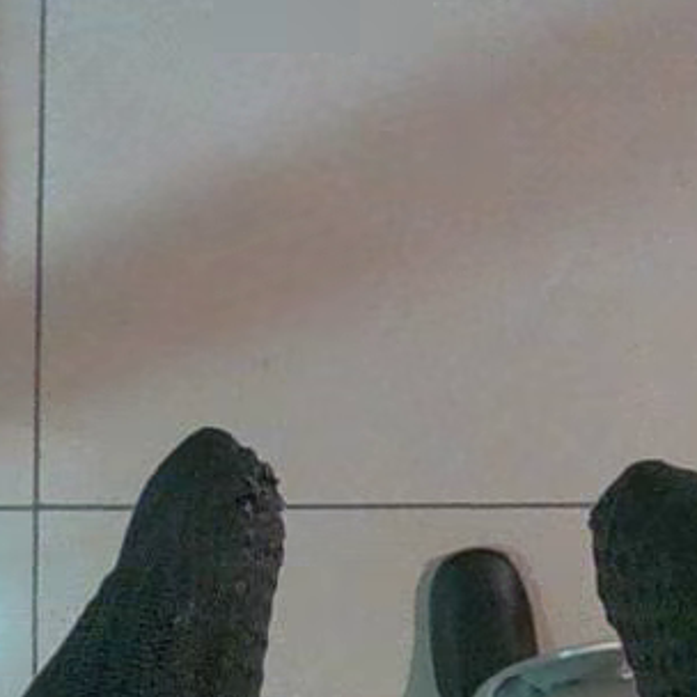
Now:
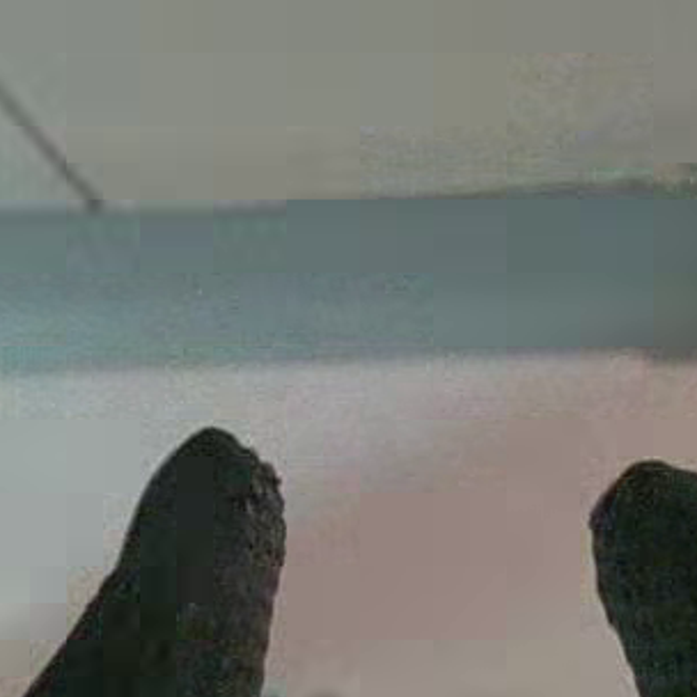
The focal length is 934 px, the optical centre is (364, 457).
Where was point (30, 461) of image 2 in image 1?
[134, 64]
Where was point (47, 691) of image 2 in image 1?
on the gripper
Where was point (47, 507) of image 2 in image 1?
[150, 109]
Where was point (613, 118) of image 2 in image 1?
out of view
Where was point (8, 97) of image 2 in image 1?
out of view
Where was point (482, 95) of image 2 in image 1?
out of view
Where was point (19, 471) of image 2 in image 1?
[123, 73]
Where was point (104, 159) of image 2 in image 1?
out of view
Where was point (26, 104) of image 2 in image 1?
out of view
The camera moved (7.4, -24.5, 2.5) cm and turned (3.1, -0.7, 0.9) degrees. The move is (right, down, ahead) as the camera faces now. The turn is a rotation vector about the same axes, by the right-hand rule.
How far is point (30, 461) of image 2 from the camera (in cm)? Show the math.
In image 1: (134, 64)
Lens distortion: small
Corrected for the turn = (134, 64) rotated by (-3.1, 0.7, -0.9) degrees = (145, 127)
Shift in y = 127 − 461 = -334 px
Pixels from centre = 127 − 457 = -330 px
Depth = (focal length × move down − pixels from centre × move ahead) / shift = (934 × (-24.5) − (-330) × 2.5) / (-334) = (-22883 − (-825)) / (-334) = -22058 / (-334) = 66.0 cm
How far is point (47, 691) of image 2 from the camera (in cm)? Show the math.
In image 1: it moves with the camera, so can't triangulate
Depth ≈ 6.7 cm
